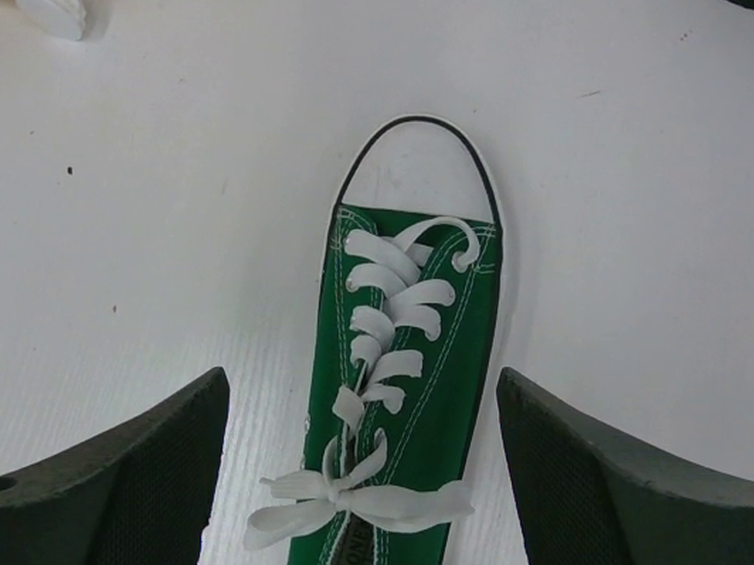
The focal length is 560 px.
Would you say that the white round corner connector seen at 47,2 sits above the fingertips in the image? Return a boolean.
True.
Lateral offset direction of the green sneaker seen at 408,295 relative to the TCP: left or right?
Right.
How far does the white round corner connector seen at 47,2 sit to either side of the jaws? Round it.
Left by 17cm.
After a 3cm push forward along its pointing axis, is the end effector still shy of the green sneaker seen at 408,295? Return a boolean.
True
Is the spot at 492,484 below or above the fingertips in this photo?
Below.
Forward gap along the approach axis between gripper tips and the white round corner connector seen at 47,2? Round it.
25cm.
